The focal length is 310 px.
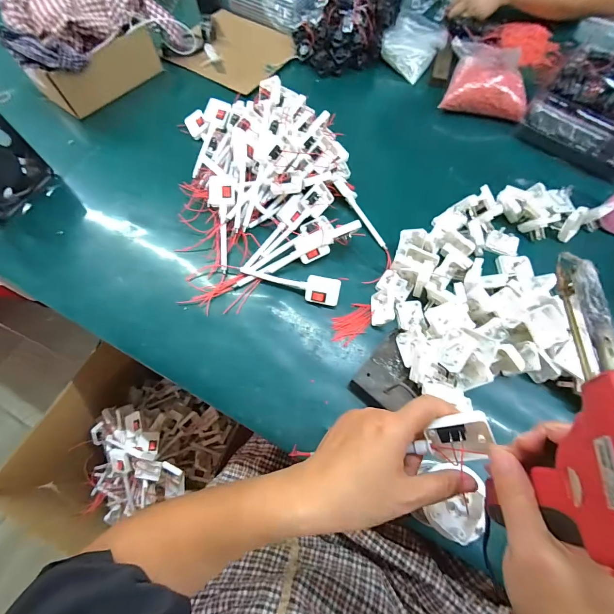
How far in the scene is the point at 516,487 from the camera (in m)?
0.20

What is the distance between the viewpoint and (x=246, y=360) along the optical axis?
0.42 m

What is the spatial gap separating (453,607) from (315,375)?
11.76 inches

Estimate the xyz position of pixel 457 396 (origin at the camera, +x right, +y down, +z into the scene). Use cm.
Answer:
(18.1, 10.8, 37.5)

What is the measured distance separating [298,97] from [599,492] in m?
0.63

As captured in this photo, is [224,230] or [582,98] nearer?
[224,230]

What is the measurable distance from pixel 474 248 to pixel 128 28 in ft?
2.44

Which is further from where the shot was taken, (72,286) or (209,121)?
(209,121)

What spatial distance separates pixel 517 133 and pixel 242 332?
637 mm

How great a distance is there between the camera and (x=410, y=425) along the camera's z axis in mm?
236

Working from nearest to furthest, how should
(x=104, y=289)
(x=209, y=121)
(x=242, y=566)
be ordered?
(x=242, y=566)
(x=104, y=289)
(x=209, y=121)

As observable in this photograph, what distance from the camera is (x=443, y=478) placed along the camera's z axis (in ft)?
0.75

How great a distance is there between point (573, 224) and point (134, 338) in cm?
69.0

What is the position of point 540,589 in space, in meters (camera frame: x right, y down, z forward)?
(0.133, 0.161, 0.178)

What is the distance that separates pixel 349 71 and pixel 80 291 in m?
0.72

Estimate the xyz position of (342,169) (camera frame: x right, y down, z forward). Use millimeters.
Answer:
(62, -240, 543)

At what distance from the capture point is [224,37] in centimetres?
72.0

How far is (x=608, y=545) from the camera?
144 mm

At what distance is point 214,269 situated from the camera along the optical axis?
482mm

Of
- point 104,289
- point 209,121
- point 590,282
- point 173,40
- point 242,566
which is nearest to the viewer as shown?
point 590,282

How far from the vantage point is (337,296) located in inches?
17.52

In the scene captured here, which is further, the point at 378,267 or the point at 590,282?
the point at 378,267

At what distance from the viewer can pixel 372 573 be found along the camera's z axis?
375mm
